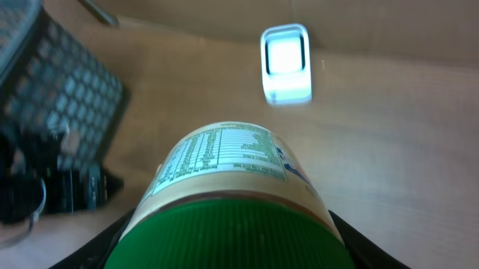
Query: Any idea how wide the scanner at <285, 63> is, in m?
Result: Maybe 0.088 m.
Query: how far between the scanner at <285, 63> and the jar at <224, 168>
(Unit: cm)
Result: 40.5 cm
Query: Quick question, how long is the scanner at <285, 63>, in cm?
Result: It's about 15.2 cm long.
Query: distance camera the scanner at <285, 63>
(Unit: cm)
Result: Estimated at 44.3 cm.
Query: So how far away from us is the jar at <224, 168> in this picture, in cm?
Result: Depth: 7.4 cm.
